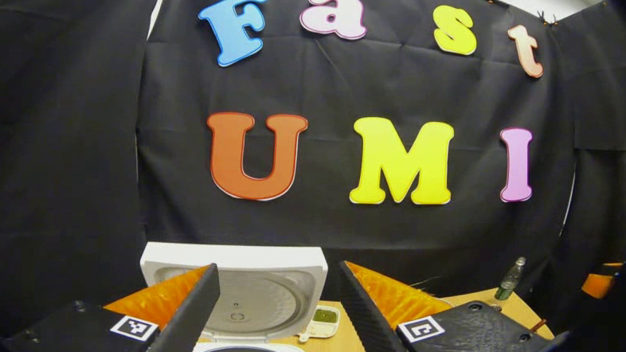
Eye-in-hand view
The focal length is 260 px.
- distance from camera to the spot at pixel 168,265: 9.1 in.
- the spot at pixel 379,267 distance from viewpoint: 30.2 in.
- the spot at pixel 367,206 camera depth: 30.0 in.
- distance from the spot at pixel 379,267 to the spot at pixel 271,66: 31.8 in.
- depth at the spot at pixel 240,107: 29.0 in.
